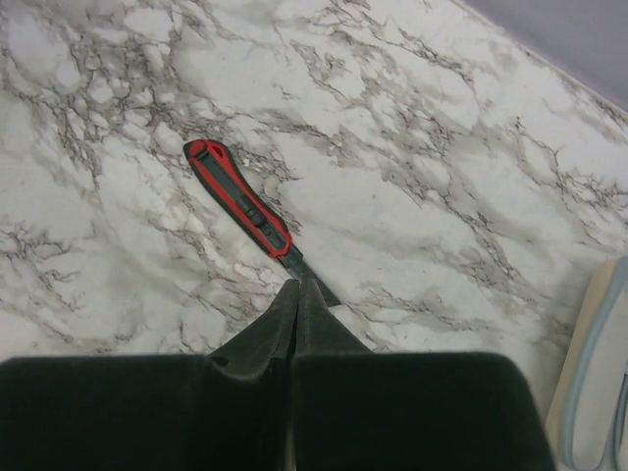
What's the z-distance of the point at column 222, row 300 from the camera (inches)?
13.7 in

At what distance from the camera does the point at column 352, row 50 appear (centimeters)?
42.2 cm

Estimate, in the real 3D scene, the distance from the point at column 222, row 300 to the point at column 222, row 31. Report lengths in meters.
0.294 m

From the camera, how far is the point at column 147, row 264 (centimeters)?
35.5 cm

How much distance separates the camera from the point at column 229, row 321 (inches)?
13.6 in

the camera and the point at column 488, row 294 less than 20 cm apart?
nope

